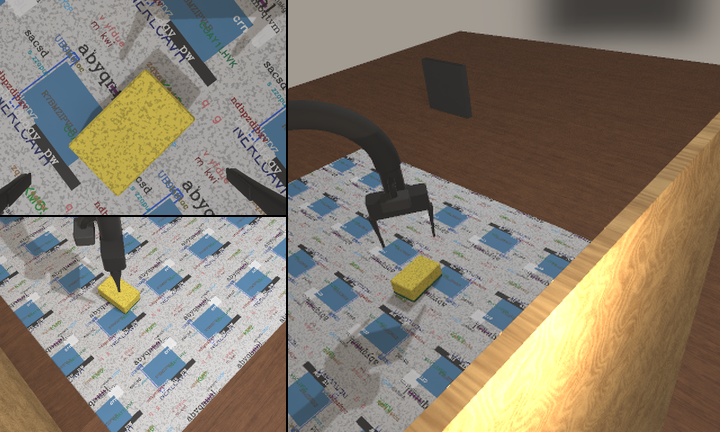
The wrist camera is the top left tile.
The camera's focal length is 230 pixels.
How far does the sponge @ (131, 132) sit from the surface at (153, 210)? 10.4 centimetres
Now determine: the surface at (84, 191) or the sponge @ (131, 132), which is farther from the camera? the surface at (84, 191)
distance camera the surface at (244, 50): 25.6 centimetres
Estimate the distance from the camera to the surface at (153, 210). 26.5 centimetres
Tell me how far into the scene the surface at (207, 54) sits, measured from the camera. 25.3 centimetres
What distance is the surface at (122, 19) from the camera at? 24.3 centimetres
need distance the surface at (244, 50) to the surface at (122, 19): 13.8 centimetres
